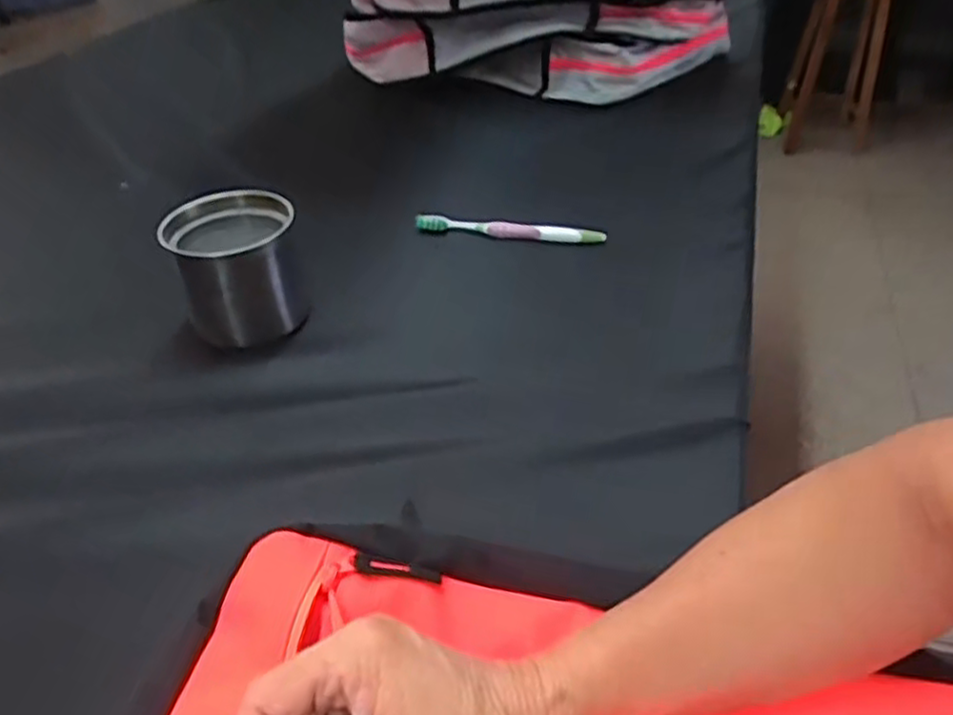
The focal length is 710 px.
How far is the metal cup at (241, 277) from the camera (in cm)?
60.1
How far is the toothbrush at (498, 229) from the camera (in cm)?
70.3
